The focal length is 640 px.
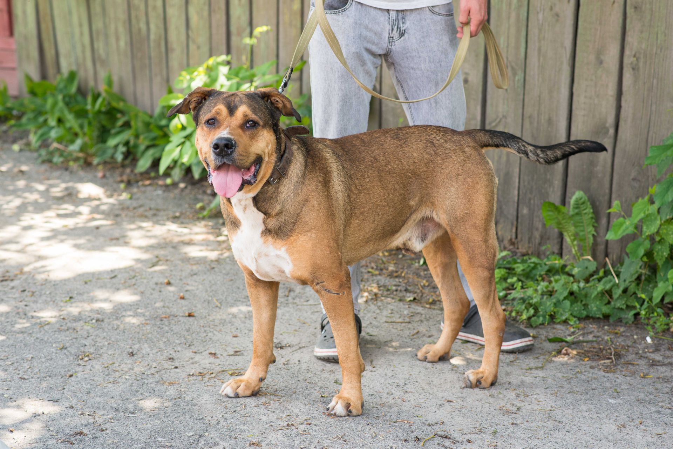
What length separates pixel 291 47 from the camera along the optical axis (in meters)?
6.99

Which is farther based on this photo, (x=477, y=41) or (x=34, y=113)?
(x=34, y=113)

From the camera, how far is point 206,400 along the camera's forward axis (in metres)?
3.46

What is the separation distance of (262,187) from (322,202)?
0.33m

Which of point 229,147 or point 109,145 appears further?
point 109,145

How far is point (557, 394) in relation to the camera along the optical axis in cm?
356

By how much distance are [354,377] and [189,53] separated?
20.2 ft

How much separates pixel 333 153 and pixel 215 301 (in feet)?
6.22

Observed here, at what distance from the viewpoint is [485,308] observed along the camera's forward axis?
3.66 m

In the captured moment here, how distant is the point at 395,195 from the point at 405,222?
0.19 meters

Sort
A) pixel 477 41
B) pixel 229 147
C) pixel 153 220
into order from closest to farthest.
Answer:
pixel 229 147 < pixel 477 41 < pixel 153 220

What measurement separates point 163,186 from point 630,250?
546 cm

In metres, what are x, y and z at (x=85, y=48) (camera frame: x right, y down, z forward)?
(-3.88, -2.72, 9.91)

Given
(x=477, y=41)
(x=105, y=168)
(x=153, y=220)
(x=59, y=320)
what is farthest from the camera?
(x=105, y=168)

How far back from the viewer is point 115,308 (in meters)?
4.69

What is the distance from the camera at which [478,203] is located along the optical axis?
357cm

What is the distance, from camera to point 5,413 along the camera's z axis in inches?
128

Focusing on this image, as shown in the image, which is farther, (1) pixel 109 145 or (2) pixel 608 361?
(1) pixel 109 145

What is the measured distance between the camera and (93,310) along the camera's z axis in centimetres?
464

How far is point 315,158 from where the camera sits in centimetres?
339

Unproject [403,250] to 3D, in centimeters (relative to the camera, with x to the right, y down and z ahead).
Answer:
(42, 16, 401)

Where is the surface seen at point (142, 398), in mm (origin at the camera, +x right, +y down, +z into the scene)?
(-1045, 937, 3459)

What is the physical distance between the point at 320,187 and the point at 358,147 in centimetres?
46
